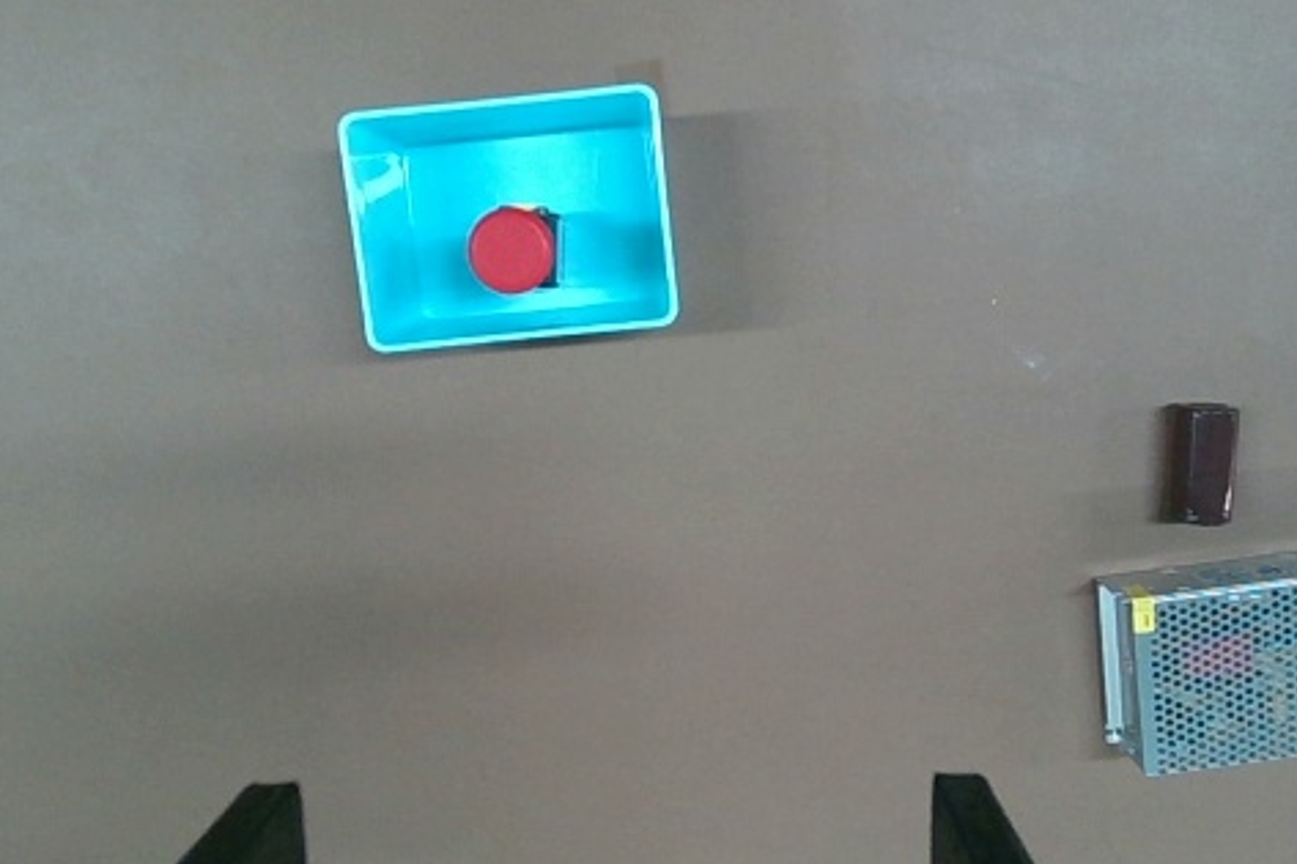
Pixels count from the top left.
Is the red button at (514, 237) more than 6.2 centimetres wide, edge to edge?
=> nope
